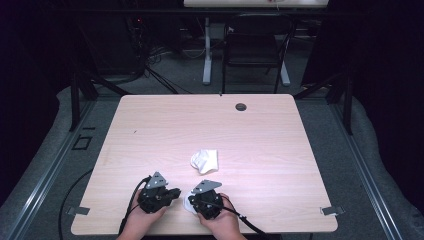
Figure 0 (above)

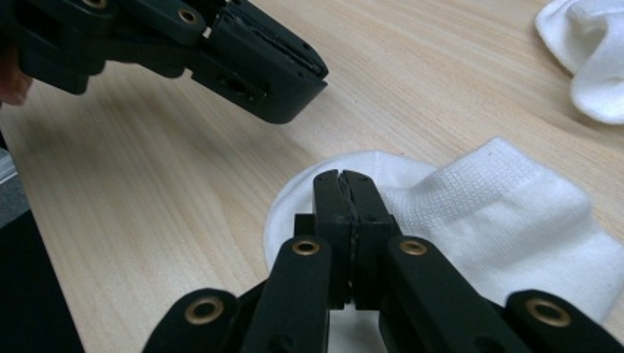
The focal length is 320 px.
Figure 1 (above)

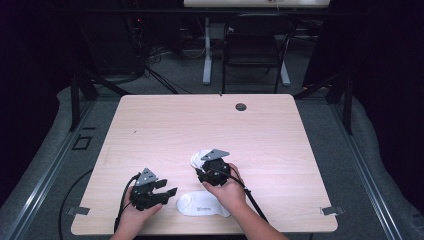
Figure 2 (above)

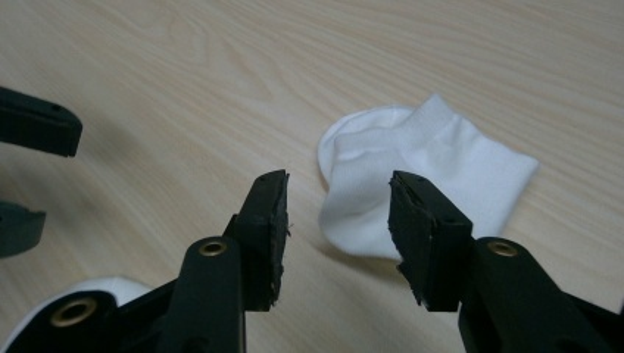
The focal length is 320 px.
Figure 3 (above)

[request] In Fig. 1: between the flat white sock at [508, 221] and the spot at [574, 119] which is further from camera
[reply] The spot at [574, 119]
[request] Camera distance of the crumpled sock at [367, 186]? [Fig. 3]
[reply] ~5.4 inches
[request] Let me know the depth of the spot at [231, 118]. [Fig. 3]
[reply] ~7.6 inches
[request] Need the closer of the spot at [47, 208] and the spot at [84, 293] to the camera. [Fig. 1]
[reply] The spot at [84, 293]
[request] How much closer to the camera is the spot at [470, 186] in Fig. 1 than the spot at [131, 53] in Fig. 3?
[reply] 5.4 inches
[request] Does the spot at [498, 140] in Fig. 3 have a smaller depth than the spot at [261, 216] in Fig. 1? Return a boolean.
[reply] False
